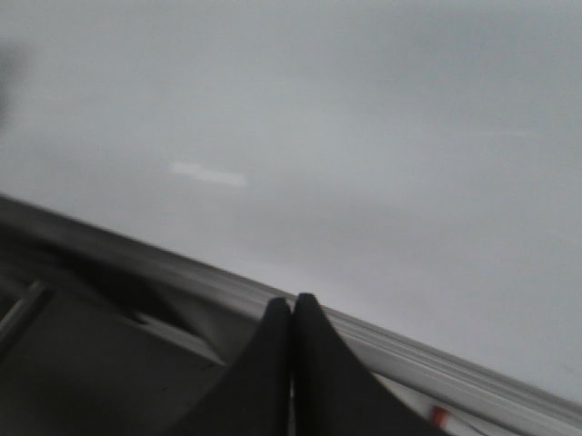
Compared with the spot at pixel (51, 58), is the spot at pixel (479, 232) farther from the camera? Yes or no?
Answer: No
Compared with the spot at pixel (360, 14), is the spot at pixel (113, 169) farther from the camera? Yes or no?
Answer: Yes
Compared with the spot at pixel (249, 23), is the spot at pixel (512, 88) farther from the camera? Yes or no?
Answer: No
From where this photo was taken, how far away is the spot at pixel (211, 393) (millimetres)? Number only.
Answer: 72
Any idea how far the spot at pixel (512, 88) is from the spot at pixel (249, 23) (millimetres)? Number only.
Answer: 115
